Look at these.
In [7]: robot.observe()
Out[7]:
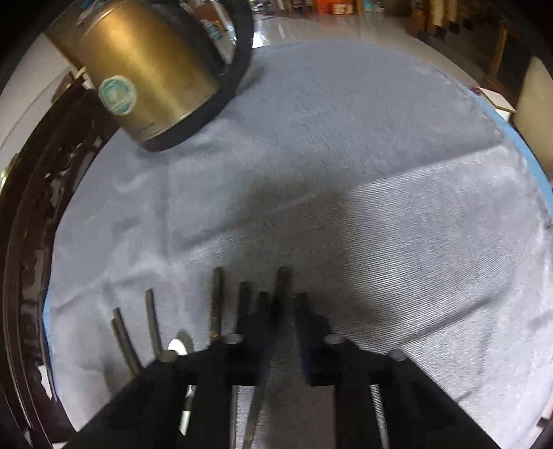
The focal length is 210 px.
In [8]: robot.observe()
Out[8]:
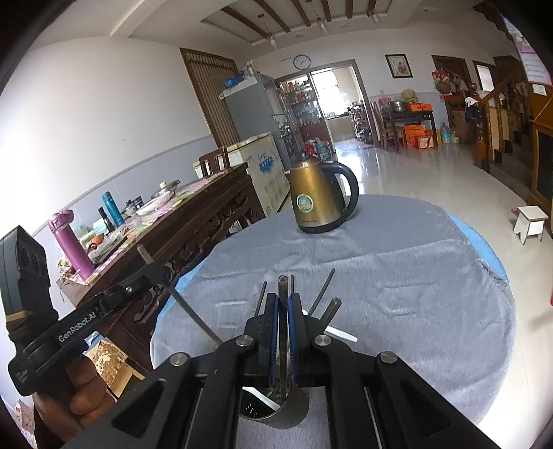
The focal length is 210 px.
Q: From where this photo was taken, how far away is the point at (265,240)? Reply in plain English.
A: The distance from the camera to the point at (265,240) comes out to 68.1 cm.
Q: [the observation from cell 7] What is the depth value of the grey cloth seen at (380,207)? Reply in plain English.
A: Measured from the camera, the grey cloth seen at (380,207) is 13.6 cm away.
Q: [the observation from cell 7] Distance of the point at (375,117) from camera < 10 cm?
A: no
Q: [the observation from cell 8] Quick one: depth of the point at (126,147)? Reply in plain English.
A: The point at (126,147) lies at roughly 126.6 cm from the camera.
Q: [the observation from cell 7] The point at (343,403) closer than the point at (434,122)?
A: yes
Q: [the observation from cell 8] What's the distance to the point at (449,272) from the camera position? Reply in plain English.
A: The point at (449,272) lies at roughly 32.6 cm from the camera.
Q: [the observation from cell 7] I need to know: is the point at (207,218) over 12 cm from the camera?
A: yes
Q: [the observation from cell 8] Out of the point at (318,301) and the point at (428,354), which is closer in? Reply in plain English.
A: Looking at the point at (318,301) and the point at (428,354), the camera sits closer to the point at (428,354).
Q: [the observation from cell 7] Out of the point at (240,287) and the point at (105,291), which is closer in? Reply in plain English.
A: Of the point at (240,287) and the point at (105,291), the camera is closer to the point at (240,287).
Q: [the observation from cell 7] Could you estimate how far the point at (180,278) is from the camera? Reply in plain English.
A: Looking through the camera, the point at (180,278) is about 16.1 cm away.
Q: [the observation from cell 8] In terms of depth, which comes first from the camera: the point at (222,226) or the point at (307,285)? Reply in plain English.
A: Looking at the point at (222,226) and the point at (307,285), what sits nearer the lens is the point at (307,285).
